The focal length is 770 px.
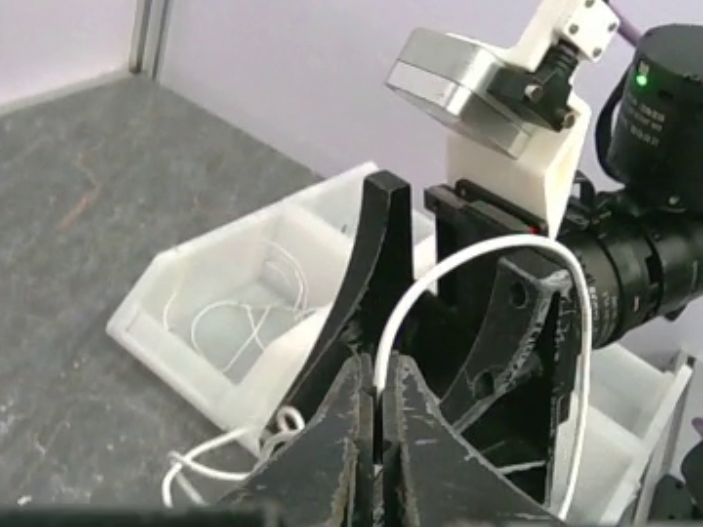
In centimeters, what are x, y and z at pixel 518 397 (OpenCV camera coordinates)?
(5.8, 4.7, 26.4)

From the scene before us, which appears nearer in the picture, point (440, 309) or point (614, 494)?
point (440, 309)

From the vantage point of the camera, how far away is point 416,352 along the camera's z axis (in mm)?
315

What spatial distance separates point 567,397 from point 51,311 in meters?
0.452

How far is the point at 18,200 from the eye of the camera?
0.687m

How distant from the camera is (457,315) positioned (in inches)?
11.72

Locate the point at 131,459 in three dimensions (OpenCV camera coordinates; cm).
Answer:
(-14.6, 13.1, 51.3)

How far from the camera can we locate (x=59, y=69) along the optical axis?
2.863 feet

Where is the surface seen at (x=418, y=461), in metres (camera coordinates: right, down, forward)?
(0.008, 0.024, 0.091)

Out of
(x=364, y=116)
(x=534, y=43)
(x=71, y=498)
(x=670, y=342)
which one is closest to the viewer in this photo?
(x=534, y=43)

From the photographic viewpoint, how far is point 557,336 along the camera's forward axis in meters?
0.240

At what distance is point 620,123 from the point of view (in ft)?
0.981

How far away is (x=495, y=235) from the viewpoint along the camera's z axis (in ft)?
0.866

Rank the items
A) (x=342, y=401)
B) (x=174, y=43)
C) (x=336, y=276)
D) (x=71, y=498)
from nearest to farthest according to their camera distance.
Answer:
(x=342, y=401) → (x=71, y=498) → (x=336, y=276) → (x=174, y=43)

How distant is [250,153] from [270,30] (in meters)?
0.148

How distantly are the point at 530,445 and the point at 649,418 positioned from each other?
0.368 metres

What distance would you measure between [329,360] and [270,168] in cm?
56.7

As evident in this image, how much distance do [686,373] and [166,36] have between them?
28.14 inches

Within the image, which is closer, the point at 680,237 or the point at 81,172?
the point at 680,237

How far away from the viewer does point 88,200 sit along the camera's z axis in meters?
0.717

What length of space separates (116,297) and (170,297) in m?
0.074

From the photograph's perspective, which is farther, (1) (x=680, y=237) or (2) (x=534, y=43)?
(1) (x=680, y=237)

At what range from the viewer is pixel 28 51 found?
82.0 centimetres
